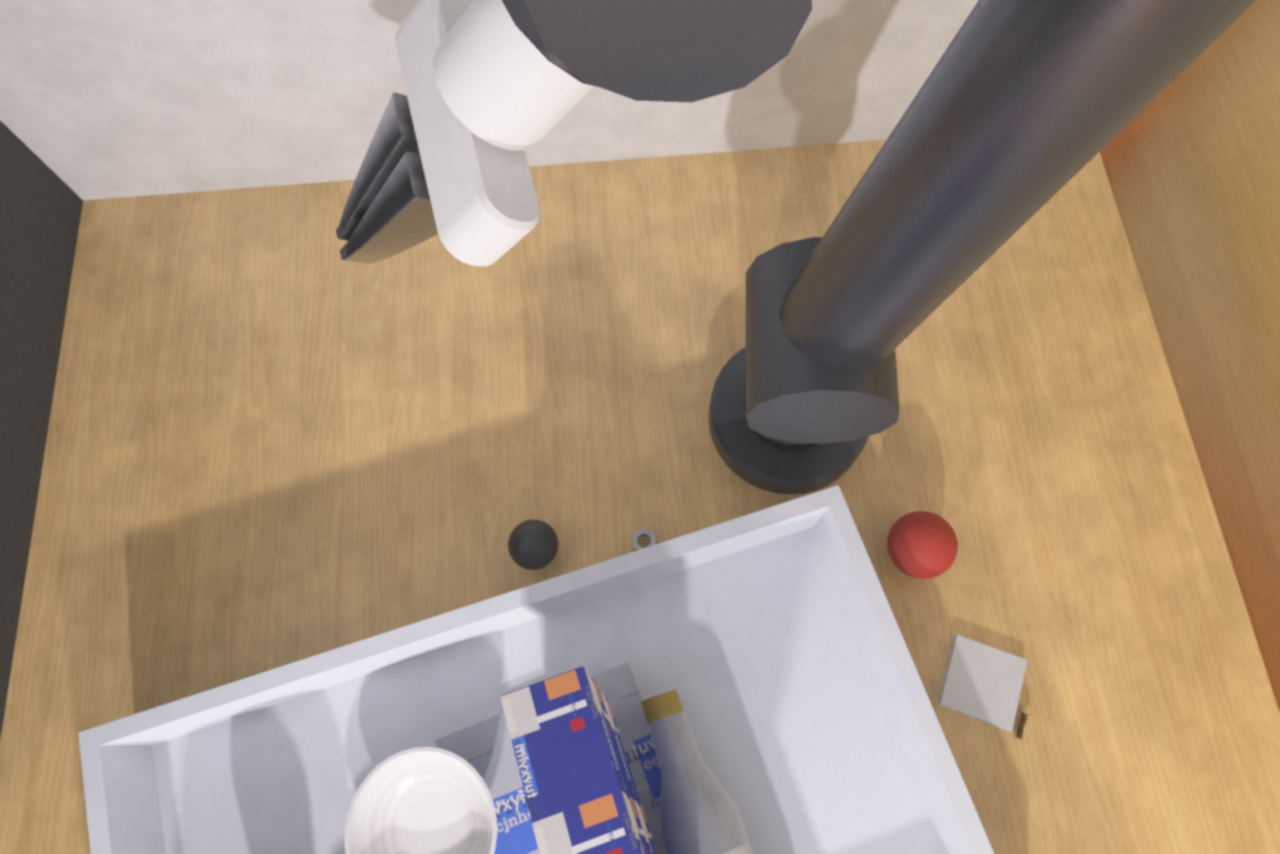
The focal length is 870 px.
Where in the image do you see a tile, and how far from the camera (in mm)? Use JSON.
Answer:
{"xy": [982, 682], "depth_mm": 711}

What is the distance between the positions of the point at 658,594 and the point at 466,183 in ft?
1.395

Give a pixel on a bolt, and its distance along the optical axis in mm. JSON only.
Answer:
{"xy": [1022, 721], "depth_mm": 702}

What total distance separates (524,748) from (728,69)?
410mm

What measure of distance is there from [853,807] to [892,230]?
464 millimetres

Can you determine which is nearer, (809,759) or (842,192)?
(809,759)

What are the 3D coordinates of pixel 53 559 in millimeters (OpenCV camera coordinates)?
(-510, 115, 757)

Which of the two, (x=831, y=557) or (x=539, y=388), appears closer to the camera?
(x=831, y=557)

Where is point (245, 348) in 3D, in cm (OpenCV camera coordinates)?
(-37.4, -7.4, 82.5)

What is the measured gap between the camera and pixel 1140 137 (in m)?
0.936

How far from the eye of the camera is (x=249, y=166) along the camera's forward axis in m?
0.856

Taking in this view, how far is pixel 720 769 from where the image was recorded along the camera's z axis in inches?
27.33

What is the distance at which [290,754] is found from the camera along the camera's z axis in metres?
0.699

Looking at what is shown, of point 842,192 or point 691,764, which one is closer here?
point 691,764

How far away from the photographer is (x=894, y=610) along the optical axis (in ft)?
2.425

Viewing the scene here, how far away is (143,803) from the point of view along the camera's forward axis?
2.186 ft

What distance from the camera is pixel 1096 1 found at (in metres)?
0.306

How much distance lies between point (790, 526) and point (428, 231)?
38.6 cm

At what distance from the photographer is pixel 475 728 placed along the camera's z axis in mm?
695
